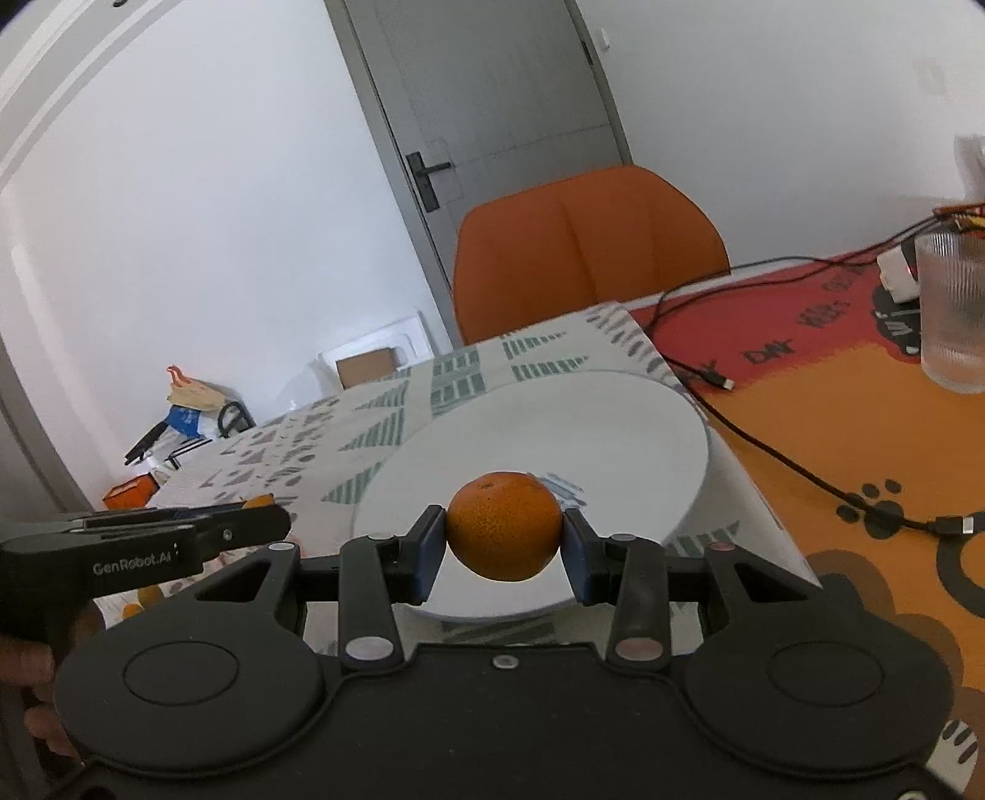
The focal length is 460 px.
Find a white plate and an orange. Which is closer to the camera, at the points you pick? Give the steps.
White plate: pixel (617, 442), depth ≈ 28.1 cm
Orange: pixel (504, 517), depth ≈ 12.3 cm
Comparison: 12.3 < 28.1
Answer: orange
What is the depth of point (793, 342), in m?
0.347
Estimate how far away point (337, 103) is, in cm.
136.5
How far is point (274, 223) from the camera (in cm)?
154.7
